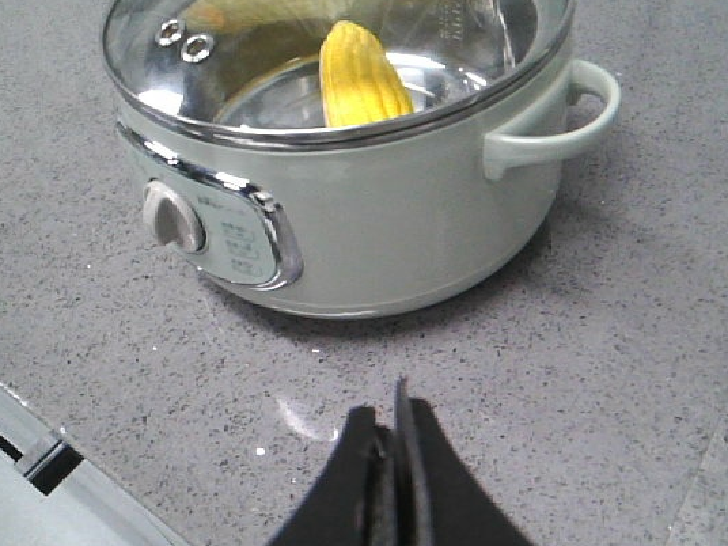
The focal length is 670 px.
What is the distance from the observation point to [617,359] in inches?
13.68

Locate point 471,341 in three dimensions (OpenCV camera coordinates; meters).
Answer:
(0.059, 0.038, 0.364)

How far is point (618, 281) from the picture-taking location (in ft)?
1.248

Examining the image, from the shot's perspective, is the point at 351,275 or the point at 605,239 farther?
the point at 605,239

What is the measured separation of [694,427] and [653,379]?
0.030m

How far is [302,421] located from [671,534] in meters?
0.177

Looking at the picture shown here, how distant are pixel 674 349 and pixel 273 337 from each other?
215 millimetres

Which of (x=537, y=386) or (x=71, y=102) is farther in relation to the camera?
(x=71, y=102)

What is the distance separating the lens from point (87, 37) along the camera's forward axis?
0.633 meters

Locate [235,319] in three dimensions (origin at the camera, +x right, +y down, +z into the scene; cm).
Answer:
(-7.5, 2.7, 39.2)

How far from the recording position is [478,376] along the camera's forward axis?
1.146 ft

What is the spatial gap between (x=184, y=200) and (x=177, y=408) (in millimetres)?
114

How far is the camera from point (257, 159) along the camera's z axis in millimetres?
281

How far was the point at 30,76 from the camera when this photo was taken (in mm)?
596

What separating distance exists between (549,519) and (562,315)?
0.115 m

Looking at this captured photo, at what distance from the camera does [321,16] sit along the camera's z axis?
0.451m

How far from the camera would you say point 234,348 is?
378mm

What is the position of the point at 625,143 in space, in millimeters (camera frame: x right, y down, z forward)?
(180, -89, 459)

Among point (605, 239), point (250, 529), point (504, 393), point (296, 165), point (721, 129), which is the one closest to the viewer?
point (296, 165)

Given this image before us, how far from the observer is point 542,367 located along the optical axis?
0.349 metres

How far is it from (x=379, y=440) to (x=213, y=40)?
1.202ft

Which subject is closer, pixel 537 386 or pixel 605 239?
pixel 537 386

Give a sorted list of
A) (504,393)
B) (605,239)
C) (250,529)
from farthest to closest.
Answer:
(605,239) → (504,393) → (250,529)
